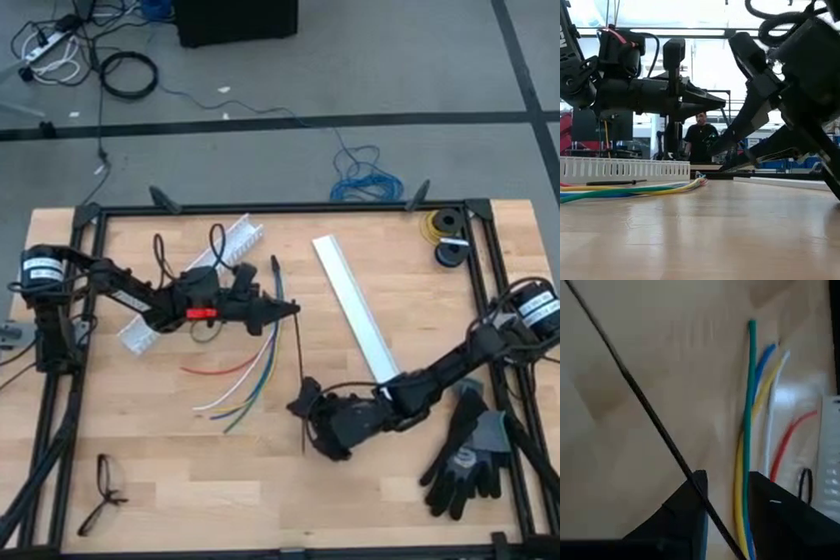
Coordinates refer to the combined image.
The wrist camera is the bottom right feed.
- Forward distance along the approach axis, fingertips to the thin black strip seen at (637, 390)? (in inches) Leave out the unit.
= 0.9
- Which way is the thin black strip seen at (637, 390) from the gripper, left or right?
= left
